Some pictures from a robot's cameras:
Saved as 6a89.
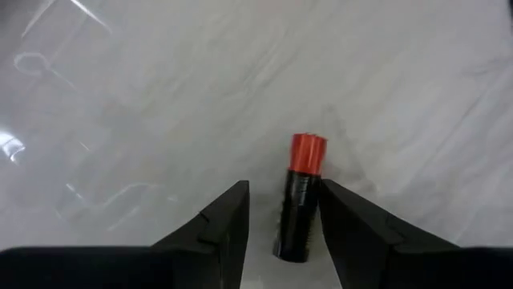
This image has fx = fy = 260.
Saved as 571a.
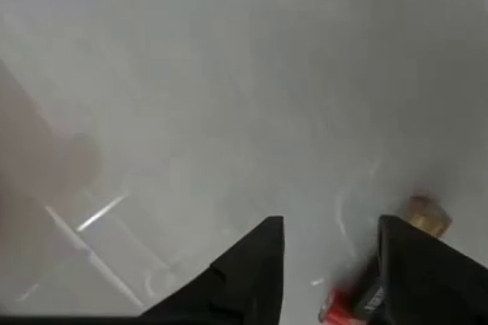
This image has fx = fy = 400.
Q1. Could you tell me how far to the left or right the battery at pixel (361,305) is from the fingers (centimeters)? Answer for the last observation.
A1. right 1.4cm

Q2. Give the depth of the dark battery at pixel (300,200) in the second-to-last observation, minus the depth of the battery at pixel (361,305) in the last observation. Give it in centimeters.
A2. -3.9cm

